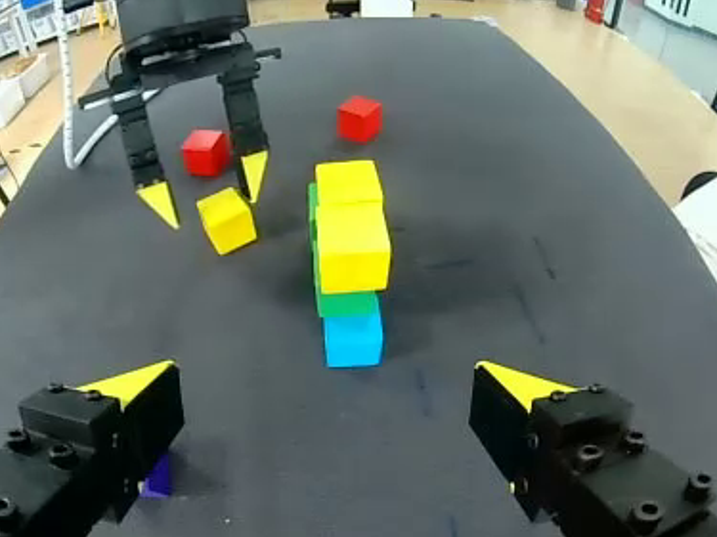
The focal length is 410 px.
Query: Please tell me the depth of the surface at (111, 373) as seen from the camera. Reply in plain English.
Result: Roughly 21.5 cm.
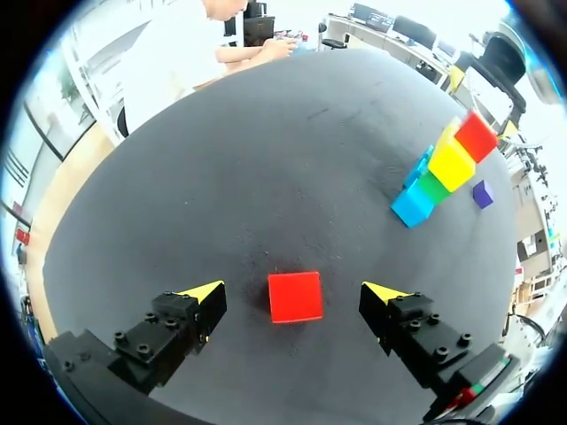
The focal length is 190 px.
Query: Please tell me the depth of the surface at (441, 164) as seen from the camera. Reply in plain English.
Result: Roughly 10.1 cm.
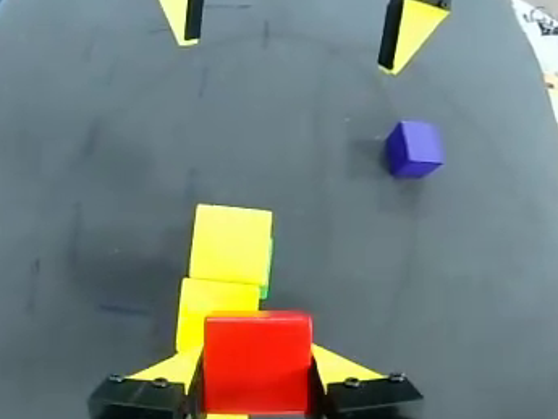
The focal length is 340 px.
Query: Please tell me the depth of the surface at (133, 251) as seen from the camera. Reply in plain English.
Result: Roughly 21.3 cm.
